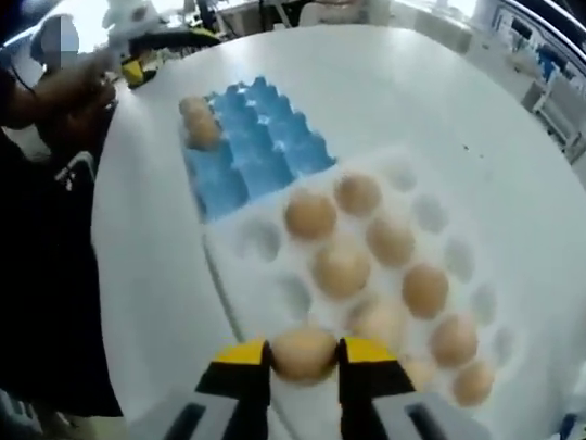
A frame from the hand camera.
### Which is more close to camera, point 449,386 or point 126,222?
point 449,386

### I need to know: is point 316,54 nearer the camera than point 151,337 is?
no

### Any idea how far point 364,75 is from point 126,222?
48.3 centimeters

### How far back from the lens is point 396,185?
20.9 centimeters

